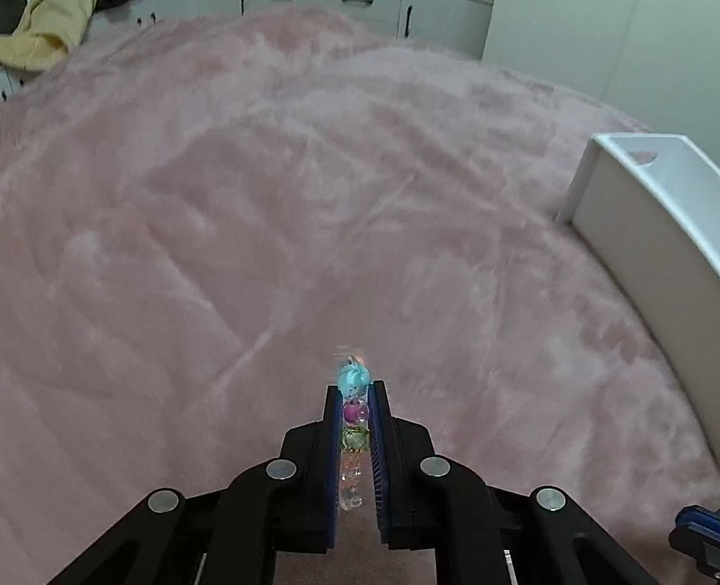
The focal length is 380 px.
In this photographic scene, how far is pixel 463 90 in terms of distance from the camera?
436 mm

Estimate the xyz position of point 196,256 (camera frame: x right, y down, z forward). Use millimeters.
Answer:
(-104, -23, 223)

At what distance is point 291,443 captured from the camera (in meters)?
0.09

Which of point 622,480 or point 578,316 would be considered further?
point 578,316

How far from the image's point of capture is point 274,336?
20.8cm

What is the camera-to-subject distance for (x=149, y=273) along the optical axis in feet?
0.69

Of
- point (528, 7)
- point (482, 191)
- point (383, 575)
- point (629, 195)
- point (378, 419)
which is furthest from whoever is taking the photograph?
point (528, 7)

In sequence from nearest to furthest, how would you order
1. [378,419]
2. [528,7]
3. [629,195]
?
[378,419] → [629,195] → [528,7]

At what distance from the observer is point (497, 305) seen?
0.24 m

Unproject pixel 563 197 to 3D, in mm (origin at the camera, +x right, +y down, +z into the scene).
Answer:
(200, -93, 322)

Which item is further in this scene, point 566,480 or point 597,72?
point 597,72

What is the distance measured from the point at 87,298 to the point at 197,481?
0.435 ft

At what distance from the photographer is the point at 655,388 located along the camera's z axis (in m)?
0.20

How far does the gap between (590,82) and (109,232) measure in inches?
46.62

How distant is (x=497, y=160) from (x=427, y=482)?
0.34 meters

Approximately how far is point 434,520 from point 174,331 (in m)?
0.18

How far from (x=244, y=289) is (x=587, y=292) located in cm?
24.8

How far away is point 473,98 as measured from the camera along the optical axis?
423 mm

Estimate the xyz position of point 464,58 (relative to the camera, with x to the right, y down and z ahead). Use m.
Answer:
(0.182, -0.403, 0.540)

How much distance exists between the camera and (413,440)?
3.56 inches

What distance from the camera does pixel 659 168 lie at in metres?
0.29

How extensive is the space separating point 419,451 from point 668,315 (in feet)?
0.85

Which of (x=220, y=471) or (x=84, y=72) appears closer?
(x=220, y=471)
